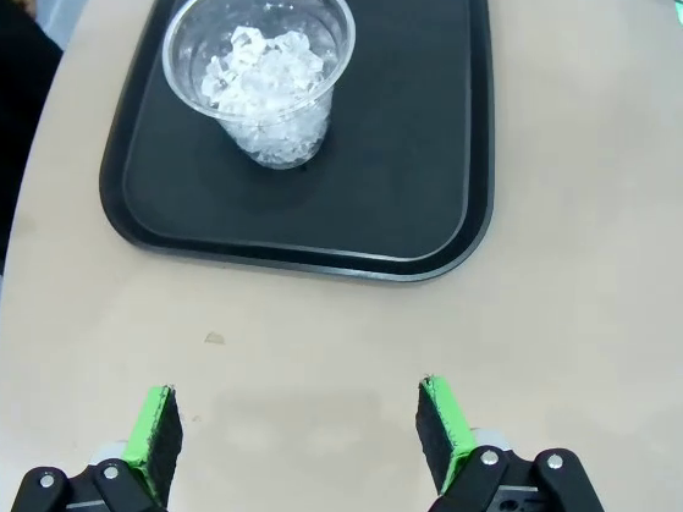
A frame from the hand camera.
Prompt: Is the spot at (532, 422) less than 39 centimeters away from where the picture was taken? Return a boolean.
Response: True

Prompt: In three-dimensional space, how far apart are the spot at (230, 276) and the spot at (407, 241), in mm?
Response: Approximately 114 millimeters.

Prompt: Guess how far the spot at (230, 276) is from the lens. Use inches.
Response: 10.9 inches from the camera.

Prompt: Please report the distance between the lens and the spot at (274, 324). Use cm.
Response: Roughly 27.2 centimeters.

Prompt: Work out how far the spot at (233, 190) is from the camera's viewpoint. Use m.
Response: Approximately 0.281 meters.

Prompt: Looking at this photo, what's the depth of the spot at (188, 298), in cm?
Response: The spot at (188, 298) sits about 27.4 centimeters away.

